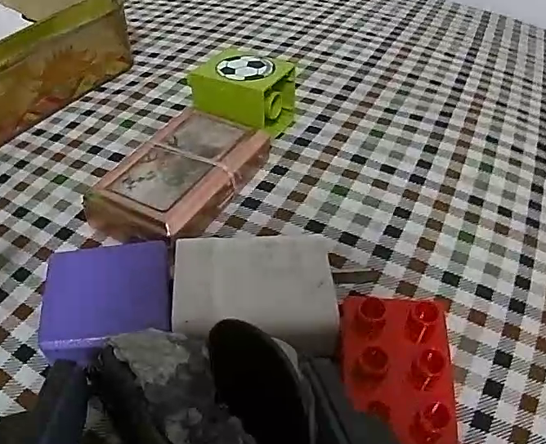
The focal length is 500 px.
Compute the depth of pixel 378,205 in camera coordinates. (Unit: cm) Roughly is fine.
20
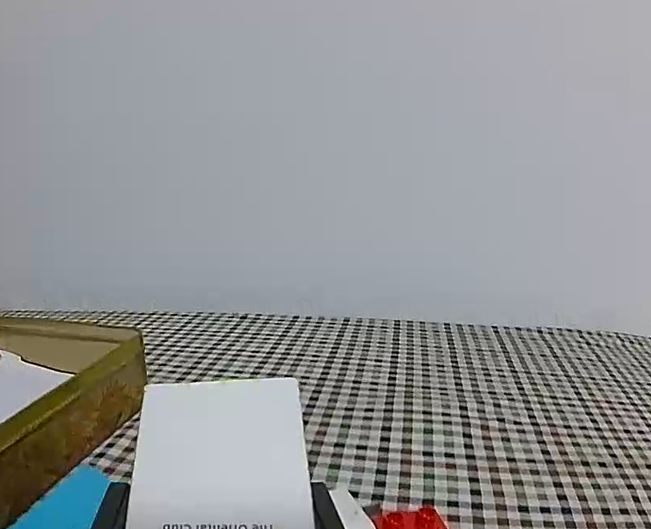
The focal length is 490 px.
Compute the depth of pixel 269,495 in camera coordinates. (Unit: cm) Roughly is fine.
10
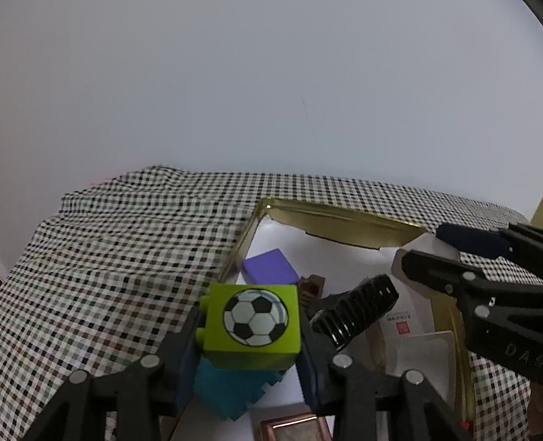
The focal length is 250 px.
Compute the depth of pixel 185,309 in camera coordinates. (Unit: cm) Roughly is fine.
19
